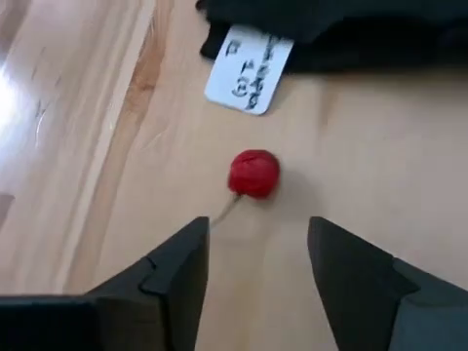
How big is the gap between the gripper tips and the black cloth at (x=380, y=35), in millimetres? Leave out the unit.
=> 109
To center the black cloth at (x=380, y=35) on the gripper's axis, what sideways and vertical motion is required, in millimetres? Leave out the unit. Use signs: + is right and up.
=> [57, 68]
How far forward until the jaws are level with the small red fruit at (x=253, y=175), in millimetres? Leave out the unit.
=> 28
